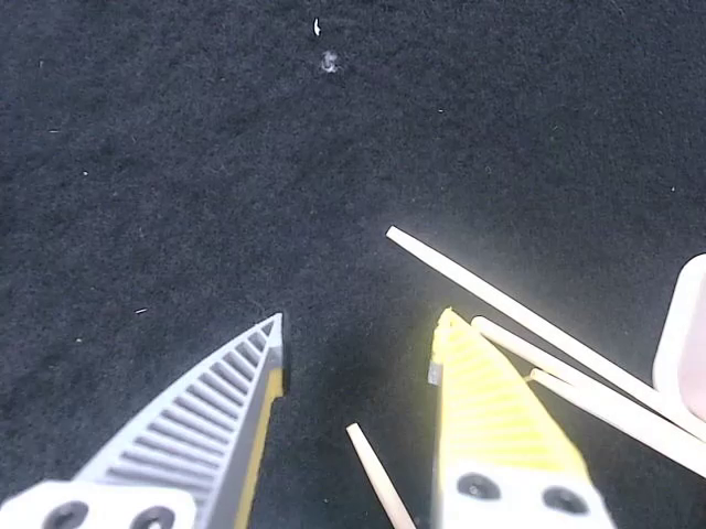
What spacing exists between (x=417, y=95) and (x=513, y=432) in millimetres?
151

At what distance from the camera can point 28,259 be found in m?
0.161

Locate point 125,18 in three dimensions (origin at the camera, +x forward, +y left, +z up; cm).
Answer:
(19.4, 8.3, 9.2)

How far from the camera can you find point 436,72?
0.210 meters

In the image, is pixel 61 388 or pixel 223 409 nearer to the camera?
pixel 223 409

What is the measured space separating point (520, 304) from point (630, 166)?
8.1 centimetres

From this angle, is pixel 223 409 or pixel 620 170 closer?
pixel 223 409

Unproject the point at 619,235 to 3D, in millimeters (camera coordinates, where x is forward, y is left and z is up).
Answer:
(198, -109, 9)

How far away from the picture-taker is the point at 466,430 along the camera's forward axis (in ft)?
0.301

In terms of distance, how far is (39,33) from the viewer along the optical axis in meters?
0.186

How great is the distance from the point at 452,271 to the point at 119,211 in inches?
4.67

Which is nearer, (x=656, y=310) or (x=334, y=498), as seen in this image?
(x=334, y=498)

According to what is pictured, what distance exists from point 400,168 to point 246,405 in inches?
4.83

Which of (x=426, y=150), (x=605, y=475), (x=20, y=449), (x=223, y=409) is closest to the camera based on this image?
(x=223, y=409)

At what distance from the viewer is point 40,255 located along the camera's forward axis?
6.40 inches

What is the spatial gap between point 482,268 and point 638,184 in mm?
80

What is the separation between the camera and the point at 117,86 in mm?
184

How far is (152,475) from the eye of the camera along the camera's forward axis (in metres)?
0.079

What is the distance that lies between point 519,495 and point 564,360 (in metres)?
0.117

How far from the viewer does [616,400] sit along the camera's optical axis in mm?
175

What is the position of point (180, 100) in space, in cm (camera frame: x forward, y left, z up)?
(18.7, 5.9, 5.8)

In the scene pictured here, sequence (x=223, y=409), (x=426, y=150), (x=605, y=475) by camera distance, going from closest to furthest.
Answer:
(x=223, y=409), (x=605, y=475), (x=426, y=150)

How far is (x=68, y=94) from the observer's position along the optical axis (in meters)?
0.180
